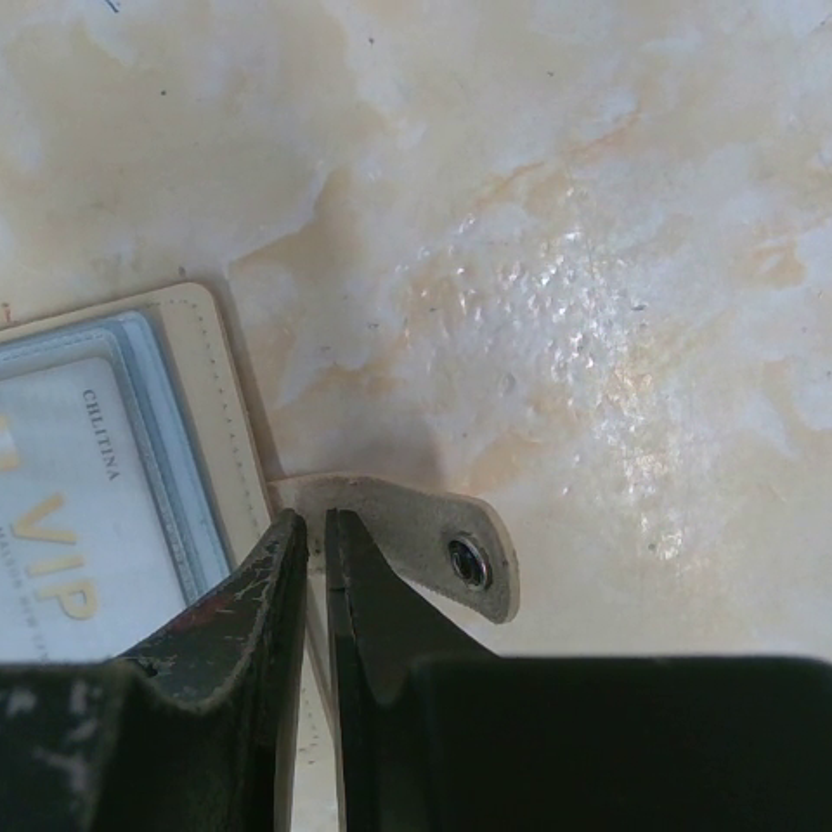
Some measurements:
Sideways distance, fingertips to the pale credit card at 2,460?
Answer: Left 0.063 metres.
